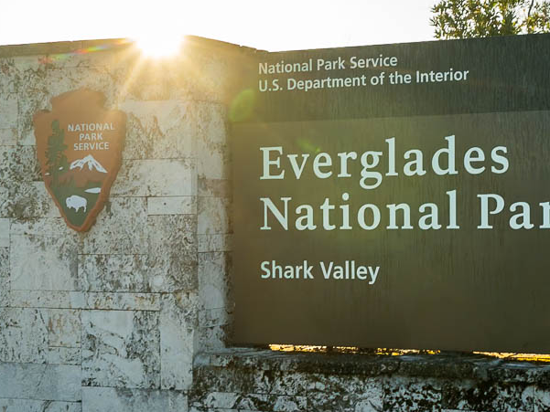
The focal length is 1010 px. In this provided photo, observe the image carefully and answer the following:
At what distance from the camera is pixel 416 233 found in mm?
5729

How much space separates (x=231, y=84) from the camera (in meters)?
6.34

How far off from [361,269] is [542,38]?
1.66 m

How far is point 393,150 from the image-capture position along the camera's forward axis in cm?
580

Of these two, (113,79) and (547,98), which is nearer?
(547,98)

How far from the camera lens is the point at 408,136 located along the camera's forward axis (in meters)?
5.76

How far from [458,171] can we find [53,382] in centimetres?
291

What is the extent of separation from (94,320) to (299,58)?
2063 mm

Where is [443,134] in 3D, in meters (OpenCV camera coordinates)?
(0.95, -0.40, 5.67)

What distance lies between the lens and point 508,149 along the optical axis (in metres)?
5.51

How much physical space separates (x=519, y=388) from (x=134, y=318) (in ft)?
7.91

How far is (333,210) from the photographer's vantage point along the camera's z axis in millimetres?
5994

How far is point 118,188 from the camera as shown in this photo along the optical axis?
251 inches

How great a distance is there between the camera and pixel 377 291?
5.84 metres

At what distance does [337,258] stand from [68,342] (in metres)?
1.83

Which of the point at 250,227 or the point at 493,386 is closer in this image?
the point at 493,386

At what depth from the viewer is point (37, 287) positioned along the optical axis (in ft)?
21.6

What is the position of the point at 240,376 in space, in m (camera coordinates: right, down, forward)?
(-0.21, 1.01, 5.97)

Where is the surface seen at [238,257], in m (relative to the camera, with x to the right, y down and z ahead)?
(-0.22, 0.32, 6.28)

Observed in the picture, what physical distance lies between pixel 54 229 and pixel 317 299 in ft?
5.80
